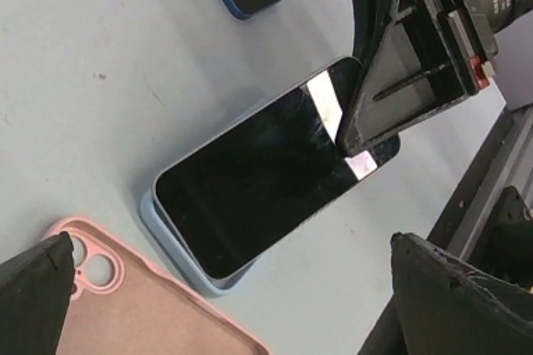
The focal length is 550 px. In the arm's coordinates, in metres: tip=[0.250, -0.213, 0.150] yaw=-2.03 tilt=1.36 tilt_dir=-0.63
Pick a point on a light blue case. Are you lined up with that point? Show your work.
Light blue case: pixel (210, 287)
Where the gripper would land if lowered straight down: (44, 311)
Error right in the picture ≈ 0.092 m
Error up in the picture ≈ 0.022 m
Picture right, in the arm's axes = (cos(yaw), sin(yaw)) = (cos(-2.03), sin(-2.03)) = (-0.443, -0.896)
Picture up, in the arm's axes = (-sin(yaw), cos(yaw)) = (0.896, -0.443)
Move = error right · picture right + error up · picture up = 0.092 · (-0.443, -0.896) + 0.022 · (0.896, -0.443) = (-0.021, -0.092) m
Goal = tip + move = (0.250, -0.213) + (-0.021, -0.092) = (0.229, -0.305) m
Distance to move = √((-0.021)² + (-0.092)²) = 0.094 m
Lined up (within 0.02 m)? 0.094 ≥ 0.02, so no
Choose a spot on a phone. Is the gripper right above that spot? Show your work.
Phone: pixel (241, 192)
Where the gripper would land if lowered straight down: (44, 311)
Error right in the picture ≈ 0.095 m
Error up in the picture ≈ 0.072 m
Picture right, in the arm's axes = (cos(yaw), sin(yaw)) = (cos(-2.03), sin(-2.03)) = (-0.443, -0.896)
Picture up, in the arm's axes = (-sin(yaw), cos(yaw)) = (0.896, -0.443)
Move = error right · picture right + error up · picture up = 0.095 · (-0.443, -0.896) + 0.072 · (0.896, -0.443) = (0.022, -0.117) m
Goal = tip + move = (0.250, -0.213) + (0.022, -0.117) = (0.272, -0.330) m
Distance to move = √(0.022² + (-0.117)²) = 0.119 m
Lined up (within 0.02 m)? 0.119 ≥ 0.02, so no
